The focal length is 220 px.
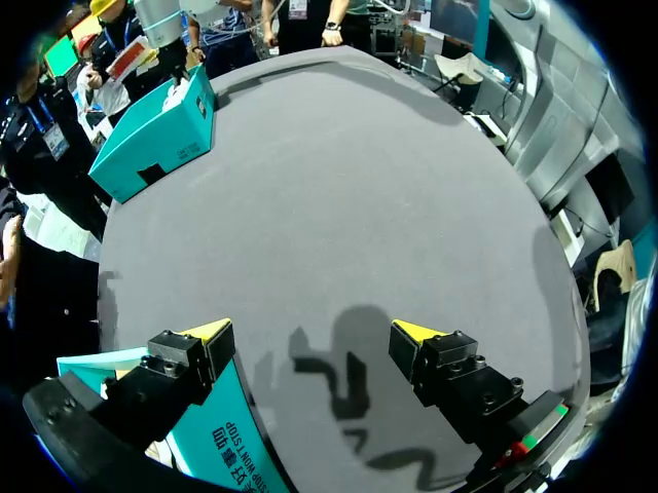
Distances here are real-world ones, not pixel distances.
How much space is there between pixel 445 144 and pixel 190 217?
1.644 feet

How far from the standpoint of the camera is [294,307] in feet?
0.831

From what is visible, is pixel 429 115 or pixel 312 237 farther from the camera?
pixel 429 115

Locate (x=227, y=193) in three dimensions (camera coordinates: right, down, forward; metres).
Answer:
(-0.160, -0.089, 0.337)

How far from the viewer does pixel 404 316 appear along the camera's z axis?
237 mm

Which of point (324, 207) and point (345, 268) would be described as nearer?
point (345, 268)

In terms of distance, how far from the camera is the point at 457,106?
1.536 meters

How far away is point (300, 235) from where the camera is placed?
293mm

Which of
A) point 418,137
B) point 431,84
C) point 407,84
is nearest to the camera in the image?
point 418,137

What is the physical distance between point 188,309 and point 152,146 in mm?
338

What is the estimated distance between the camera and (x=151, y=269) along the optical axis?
0.290 m

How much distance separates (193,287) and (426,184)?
390 millimetres

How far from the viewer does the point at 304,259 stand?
0.911 ft

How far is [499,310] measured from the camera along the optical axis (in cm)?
22.1

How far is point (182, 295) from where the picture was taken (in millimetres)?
269

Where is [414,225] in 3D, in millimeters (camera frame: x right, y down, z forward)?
(129, -29, 285)

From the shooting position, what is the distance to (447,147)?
348 mm

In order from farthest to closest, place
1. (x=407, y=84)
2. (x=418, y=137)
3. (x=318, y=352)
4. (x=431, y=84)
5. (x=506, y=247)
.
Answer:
(x=431, y=84), (x=407, y=84), (x=418, y=137), (x=506, y=247), (x=318, y=352)

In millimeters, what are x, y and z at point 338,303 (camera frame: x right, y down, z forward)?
(19, 68, 251)

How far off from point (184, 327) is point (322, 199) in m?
0.276

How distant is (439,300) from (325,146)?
31.1 cm

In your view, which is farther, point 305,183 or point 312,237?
point 305,183

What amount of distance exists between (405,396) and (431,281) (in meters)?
0.148
